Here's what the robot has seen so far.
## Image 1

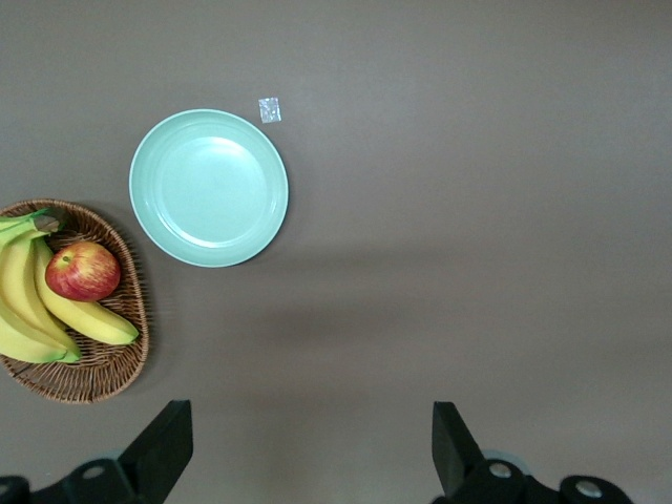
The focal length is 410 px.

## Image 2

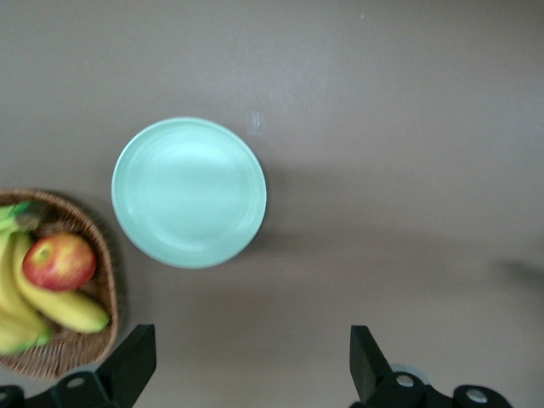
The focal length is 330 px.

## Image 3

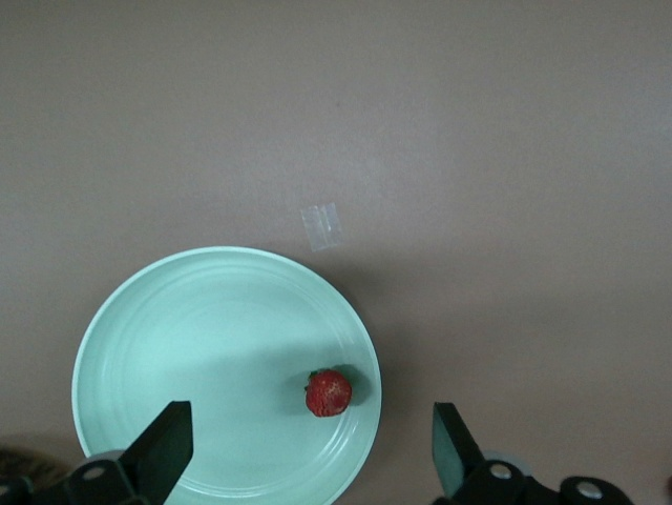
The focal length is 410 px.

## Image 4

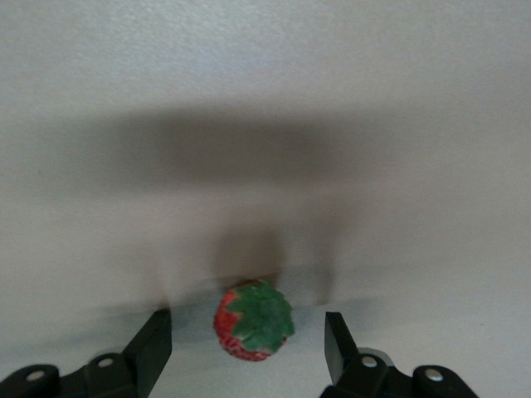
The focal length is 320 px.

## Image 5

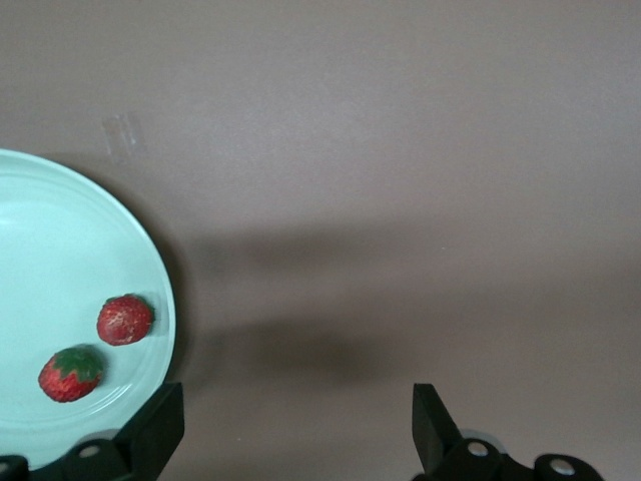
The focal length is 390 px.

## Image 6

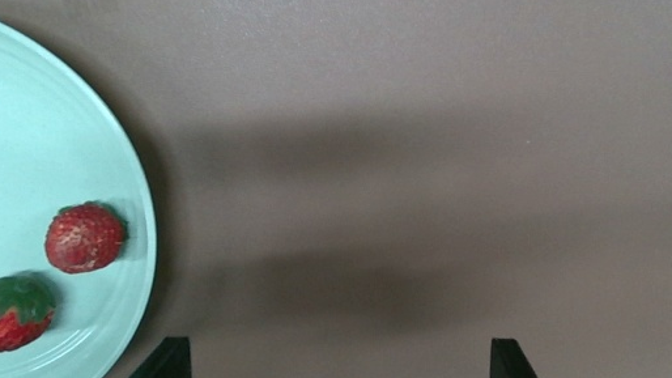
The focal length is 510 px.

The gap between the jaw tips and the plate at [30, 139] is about 173 millimetres.
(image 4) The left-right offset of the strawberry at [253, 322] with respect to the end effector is 5 millimetres to the right.
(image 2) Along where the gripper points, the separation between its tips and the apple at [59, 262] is 228 millimetres.
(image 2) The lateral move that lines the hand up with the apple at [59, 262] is 250 millimetres to the left.
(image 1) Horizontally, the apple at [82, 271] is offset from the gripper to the left.
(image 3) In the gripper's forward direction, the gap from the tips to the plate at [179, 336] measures 115 millimetres.
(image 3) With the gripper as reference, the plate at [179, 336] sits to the left.
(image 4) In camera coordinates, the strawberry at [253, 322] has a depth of 123 millimetres.
